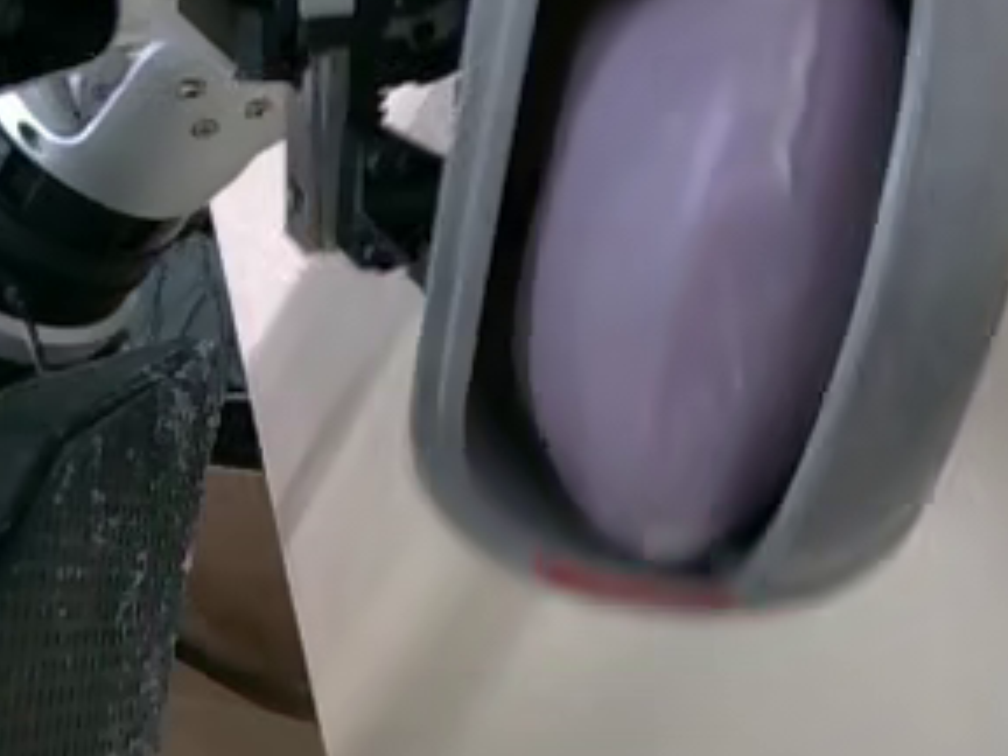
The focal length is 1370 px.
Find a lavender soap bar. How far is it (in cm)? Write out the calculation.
Location: (701, 225)
Opposite edges: (541, 191), (858, 279)
Span in pixels = sqrt((858 - 541)**2 + (279 - 191)**2) = 329 px
Real span ~ 2.0 cm
Depth = focal length * real span / span in pixels = 1370 * 2.0 / 329 = 8.3 cm
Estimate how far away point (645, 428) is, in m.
0.082
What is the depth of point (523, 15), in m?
0.086
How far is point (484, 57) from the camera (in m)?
0.088
